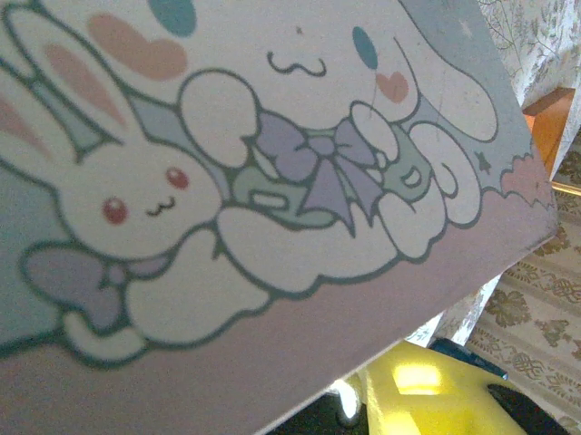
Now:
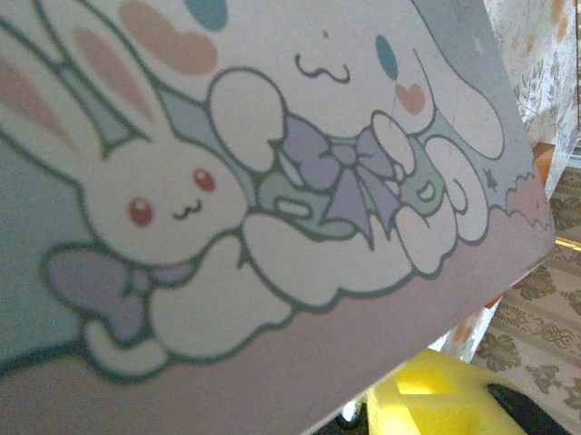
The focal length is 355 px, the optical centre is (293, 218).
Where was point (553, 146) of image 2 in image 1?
[573, 91]
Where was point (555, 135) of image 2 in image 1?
[576, 79]
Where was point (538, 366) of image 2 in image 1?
[548, 321]
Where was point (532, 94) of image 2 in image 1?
[552, 31]
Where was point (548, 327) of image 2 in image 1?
[560, 282]
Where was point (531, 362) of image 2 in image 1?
[541, 317]
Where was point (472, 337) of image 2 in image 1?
[481, 293]
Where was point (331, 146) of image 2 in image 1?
moved
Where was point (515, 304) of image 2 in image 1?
[526, 261]
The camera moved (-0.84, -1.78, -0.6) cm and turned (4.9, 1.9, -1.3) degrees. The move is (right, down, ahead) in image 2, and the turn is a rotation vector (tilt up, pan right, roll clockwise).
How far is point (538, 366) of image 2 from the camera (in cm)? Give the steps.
Same point in image 1: (548, 321)
Lens distortion: small
Without the rotation = (548, 321) rotated by (-4.9, -1.9, 1.3) degrees = (535, 358)
Disparity in y = 358 - 366 = -8 px, too small to triangulate
Depth by eye: about 58.0 cm
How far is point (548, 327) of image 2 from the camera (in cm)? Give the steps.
Same point in image 1: (560, 282)
Lens distortion: small
Without the rotation = (560, 282) rotated by (-4.9, -1.9, 1.3) degrees = (545, 318)
Disparity in y = 318 - 327 = -9 px, too small to triangulate
Depth by eye: about 59.4 cm
